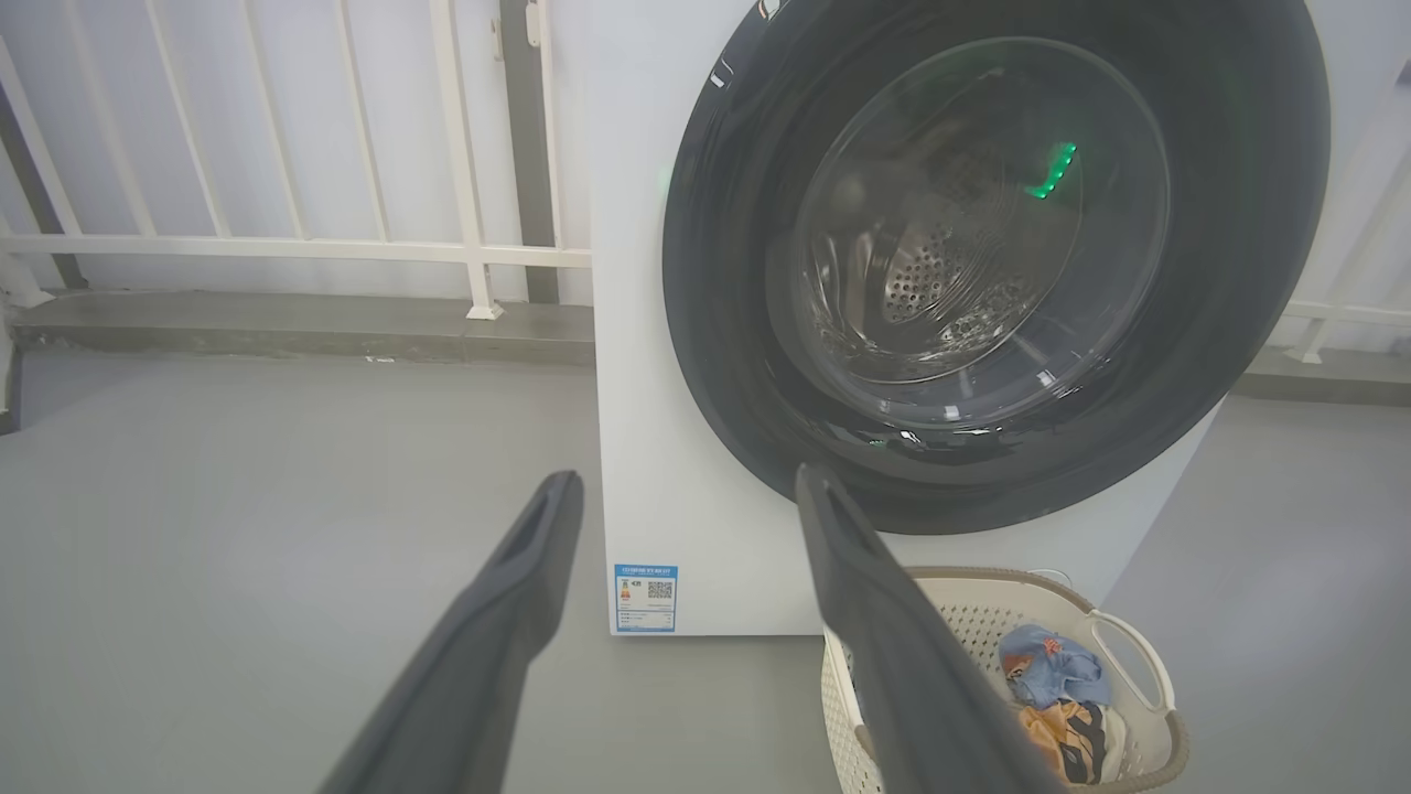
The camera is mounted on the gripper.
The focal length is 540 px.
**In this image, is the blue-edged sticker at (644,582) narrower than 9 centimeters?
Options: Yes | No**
Yes

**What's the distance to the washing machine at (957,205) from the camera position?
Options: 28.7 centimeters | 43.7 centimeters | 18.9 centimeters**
43.7 centimeters

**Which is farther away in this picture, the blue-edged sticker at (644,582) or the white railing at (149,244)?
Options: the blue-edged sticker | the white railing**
the white railing

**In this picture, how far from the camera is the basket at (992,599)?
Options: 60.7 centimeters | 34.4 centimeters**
60.7 centimeters

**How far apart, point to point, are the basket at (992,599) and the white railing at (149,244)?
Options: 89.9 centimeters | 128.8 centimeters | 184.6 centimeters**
184.6 centimeters

